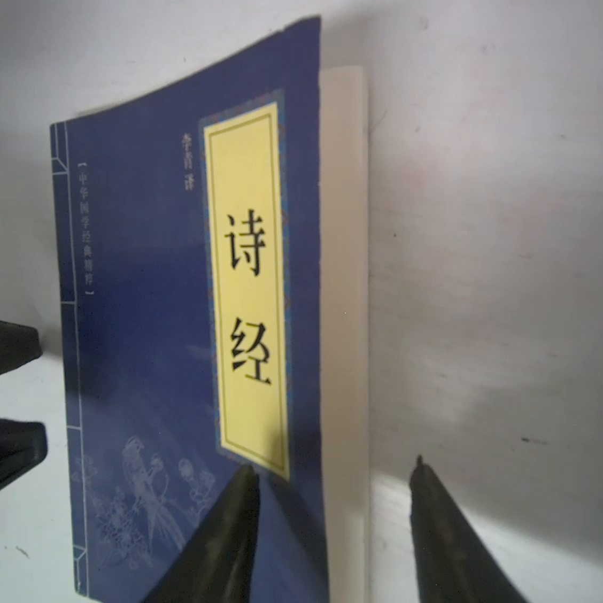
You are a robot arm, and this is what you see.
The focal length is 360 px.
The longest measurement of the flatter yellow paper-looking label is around 91 millimetres.
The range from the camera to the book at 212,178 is 100 millimetres.
